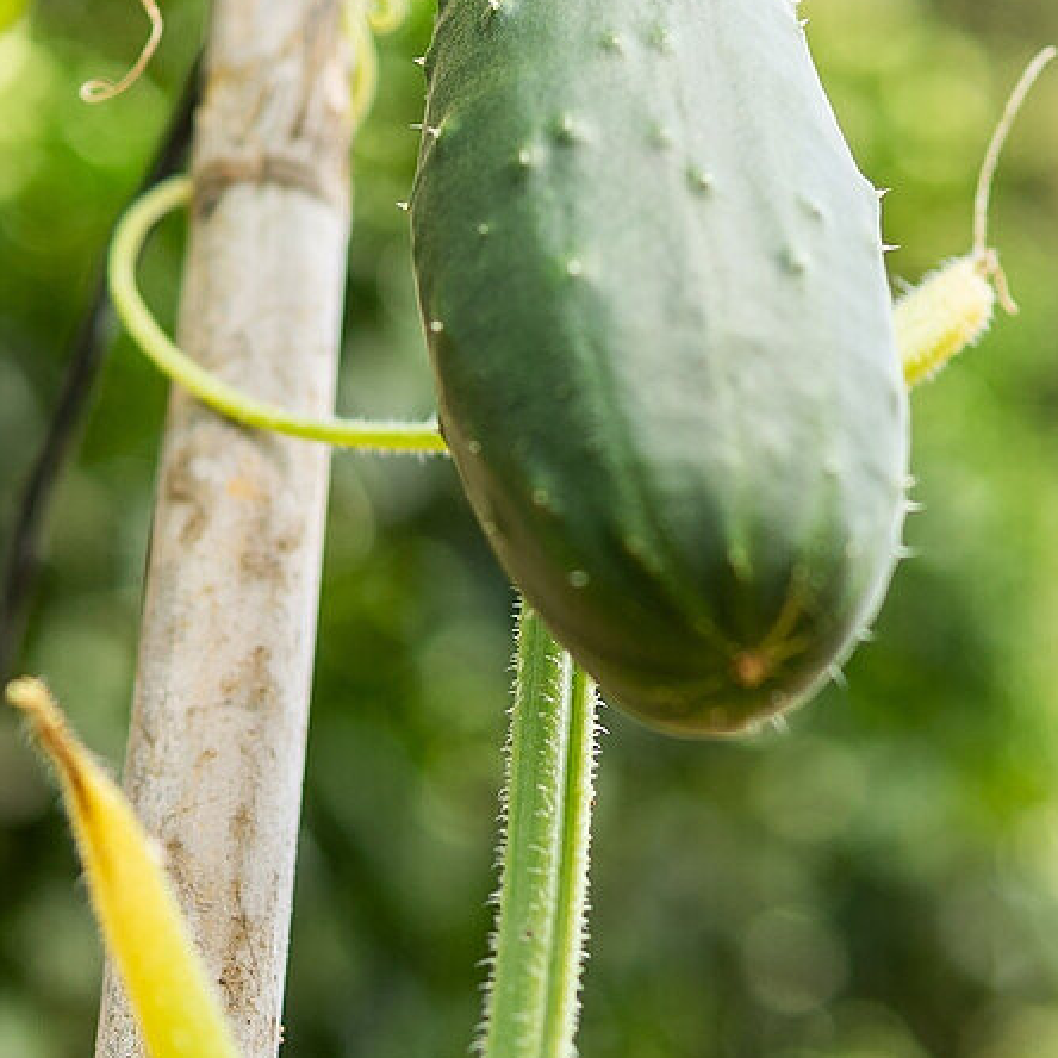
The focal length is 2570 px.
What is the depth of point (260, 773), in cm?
30.2
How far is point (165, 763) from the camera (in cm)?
30.4
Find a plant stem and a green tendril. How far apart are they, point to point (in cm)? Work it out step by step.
Plant stem: at (530, 973), depth: about 25.0 cm
Green tendril: at (213, 380), depth: about 32.6 cm
Gap in the image plane: about 6.7 cm
Depth gap = 32.6 - 25.0 = 7.6 cm
Distance = sqrt(gap in the image plane^2 + depth gap^2) = sqrt(6.7^2 + 7.6^2) = 10.1 cm
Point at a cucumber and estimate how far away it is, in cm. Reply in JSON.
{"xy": [639, 239], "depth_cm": 24.5}
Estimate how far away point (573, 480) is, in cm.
23.6
